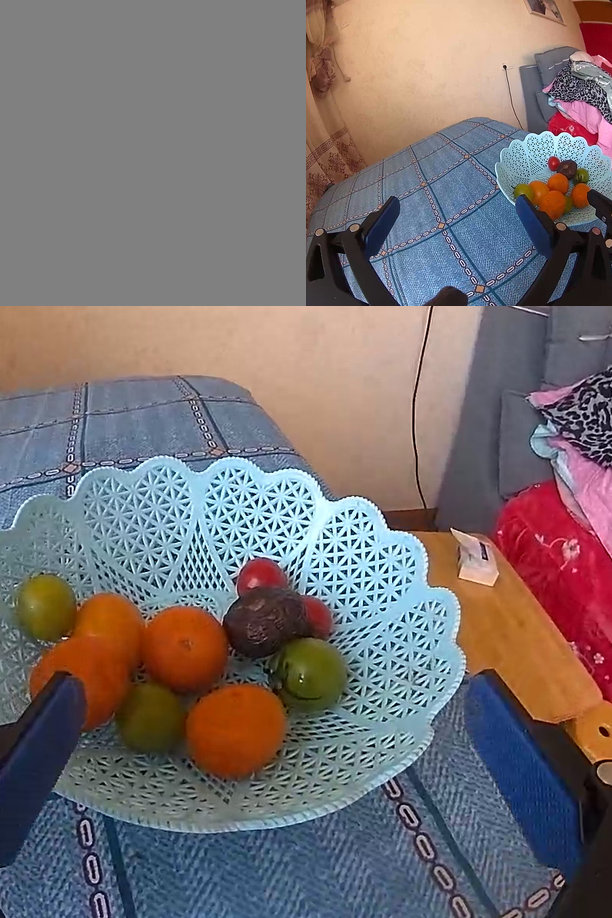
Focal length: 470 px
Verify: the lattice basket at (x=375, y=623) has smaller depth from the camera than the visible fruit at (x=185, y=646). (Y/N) N
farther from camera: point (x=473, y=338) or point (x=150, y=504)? point (x=473, y=338)
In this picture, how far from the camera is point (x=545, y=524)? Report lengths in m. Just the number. 1.200
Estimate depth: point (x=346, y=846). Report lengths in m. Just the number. 0.171
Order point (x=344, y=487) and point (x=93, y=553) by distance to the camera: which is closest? point (x=93, y=553)
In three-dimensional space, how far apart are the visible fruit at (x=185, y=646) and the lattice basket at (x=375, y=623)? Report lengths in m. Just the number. 0.097
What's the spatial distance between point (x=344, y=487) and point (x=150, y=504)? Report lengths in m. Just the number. 1.314
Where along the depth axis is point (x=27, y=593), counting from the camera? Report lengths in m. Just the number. 0.181
